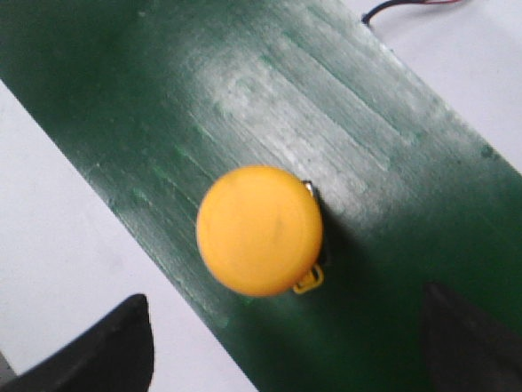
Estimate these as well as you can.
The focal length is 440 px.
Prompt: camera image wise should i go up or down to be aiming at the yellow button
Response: up

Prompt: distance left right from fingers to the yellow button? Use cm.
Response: left: 1.0

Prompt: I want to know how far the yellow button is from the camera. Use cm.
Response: 12.8

